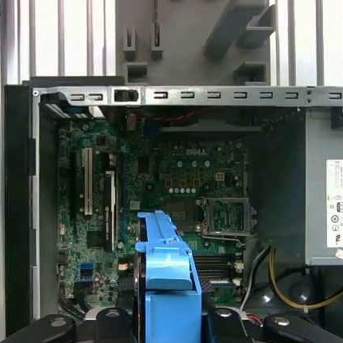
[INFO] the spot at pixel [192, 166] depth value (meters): 0.420
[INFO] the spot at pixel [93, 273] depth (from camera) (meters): 0.408
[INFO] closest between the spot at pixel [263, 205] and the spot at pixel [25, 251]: spot at pixel [25, 251]
